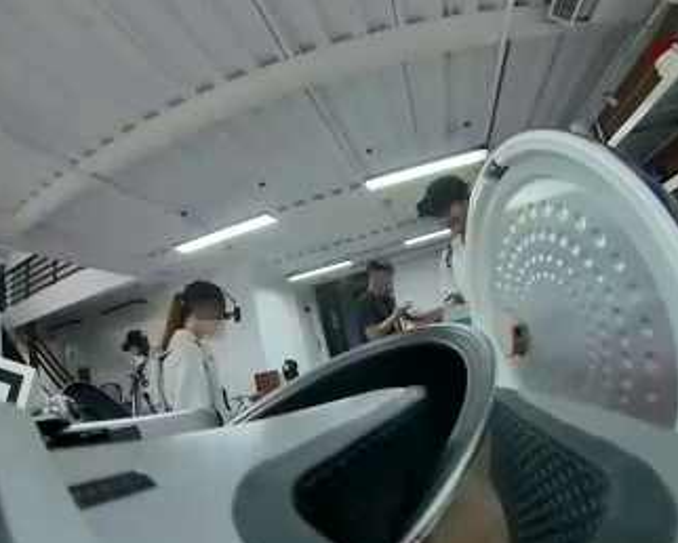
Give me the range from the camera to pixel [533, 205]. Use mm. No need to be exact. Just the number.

181

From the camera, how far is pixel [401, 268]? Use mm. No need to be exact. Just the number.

5014

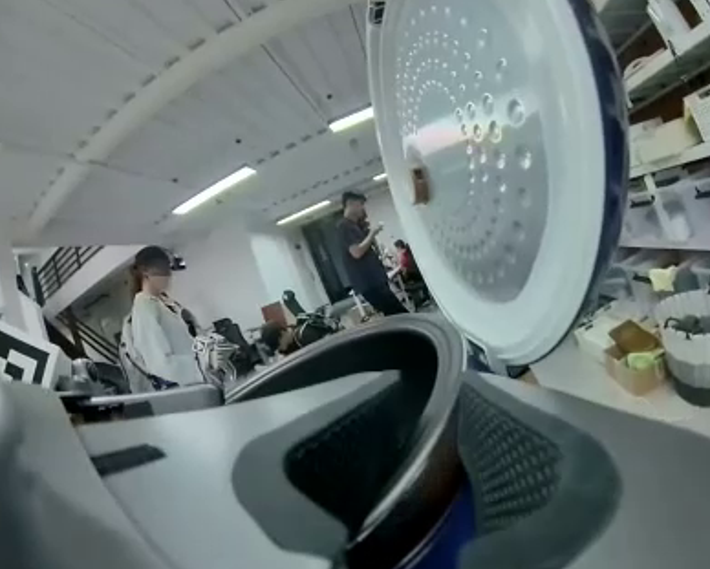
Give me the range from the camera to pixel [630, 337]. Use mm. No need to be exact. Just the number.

1005

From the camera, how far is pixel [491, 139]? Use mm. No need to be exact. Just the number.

103

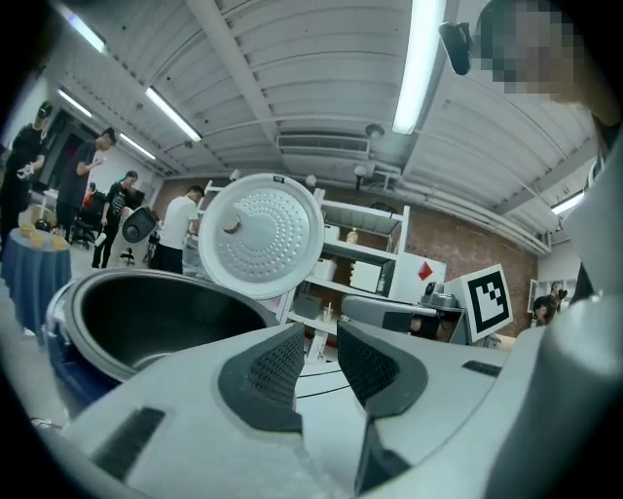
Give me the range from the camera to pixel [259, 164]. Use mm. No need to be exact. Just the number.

2747

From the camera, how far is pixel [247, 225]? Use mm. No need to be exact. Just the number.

286

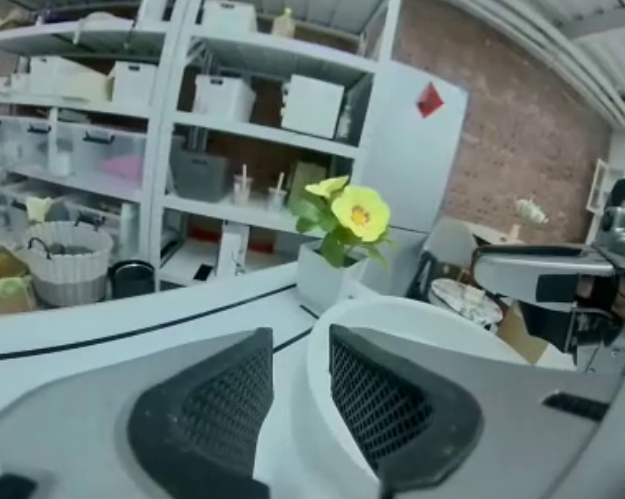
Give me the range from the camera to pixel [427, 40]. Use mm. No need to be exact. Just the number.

1443

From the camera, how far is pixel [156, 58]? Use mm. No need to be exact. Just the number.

1200

